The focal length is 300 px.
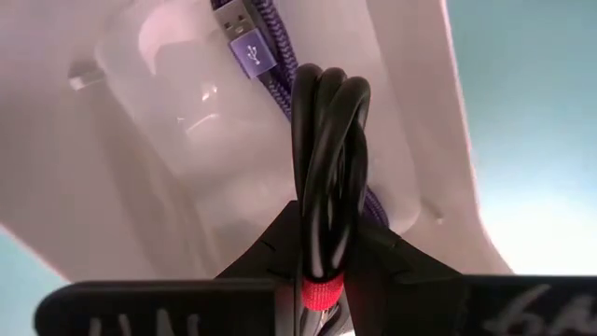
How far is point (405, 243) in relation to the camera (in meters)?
0.073

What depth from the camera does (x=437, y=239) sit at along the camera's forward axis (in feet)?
0.580

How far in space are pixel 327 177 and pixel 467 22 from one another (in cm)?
12.4

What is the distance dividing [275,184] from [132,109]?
0.080 m

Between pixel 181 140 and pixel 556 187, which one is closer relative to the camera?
pixel 181 140

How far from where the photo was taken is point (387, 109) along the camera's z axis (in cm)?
15.7

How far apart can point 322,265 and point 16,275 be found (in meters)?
0.208

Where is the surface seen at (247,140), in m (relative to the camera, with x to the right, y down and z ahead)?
(-0.025, -0.013, 0.156)

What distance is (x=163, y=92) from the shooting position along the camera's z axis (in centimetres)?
14.1

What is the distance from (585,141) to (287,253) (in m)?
0.219

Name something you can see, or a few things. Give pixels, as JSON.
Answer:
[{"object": "red tie", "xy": [323, 293]}]

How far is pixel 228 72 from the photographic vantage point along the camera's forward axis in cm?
13.9

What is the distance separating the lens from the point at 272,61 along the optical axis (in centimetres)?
12.3

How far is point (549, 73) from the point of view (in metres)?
0.163

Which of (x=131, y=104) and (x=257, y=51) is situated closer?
(x=257, y=51)

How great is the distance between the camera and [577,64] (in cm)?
16.2

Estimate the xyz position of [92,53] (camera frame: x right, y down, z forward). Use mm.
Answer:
(-89, -49, 131)

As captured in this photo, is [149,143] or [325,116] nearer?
[325,116]
